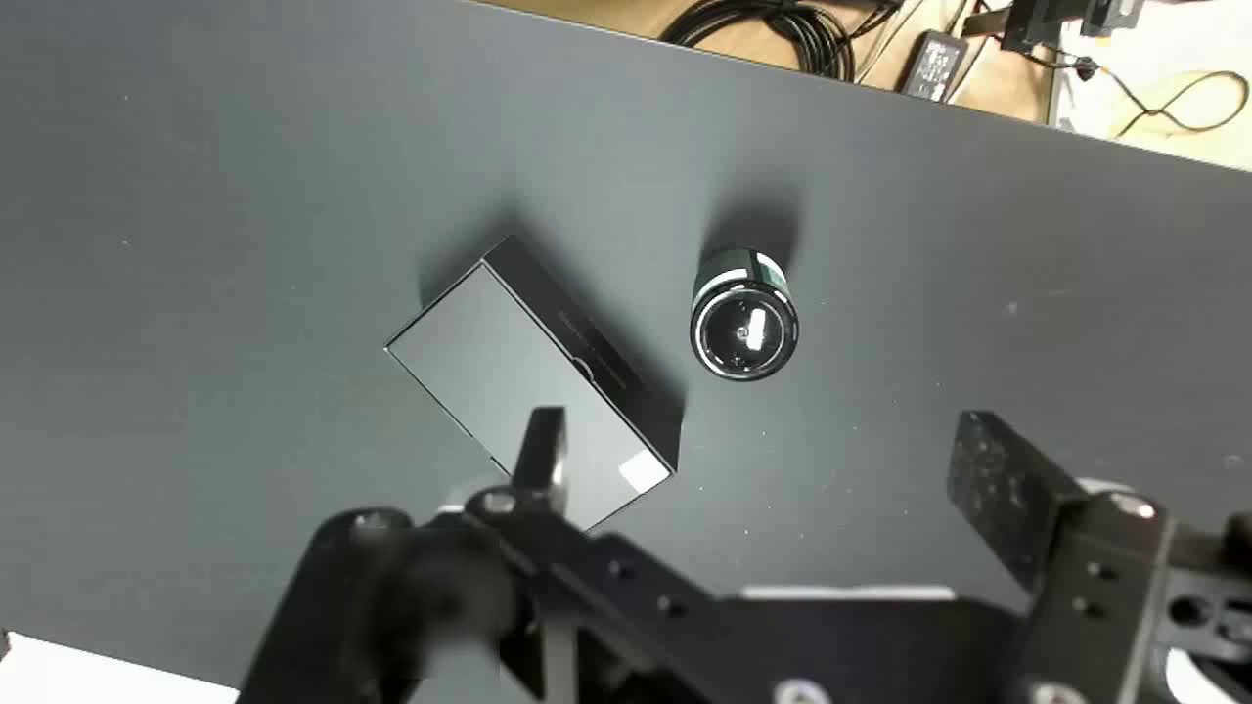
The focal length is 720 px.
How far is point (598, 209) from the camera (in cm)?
51.7
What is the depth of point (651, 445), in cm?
49.8
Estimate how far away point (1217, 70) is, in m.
0.857
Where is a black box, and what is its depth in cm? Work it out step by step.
Location: (502, 348)
Edge pixels: (448, 289), (641, 493)
Apparent size = √((641 - 448)² + (493 - 289)²) = 281 px
Physical size ≈ 19.4 cm
Depth = focal length · physical size / apparent size = 720 · 19.4 / 281 = 49.7 cm
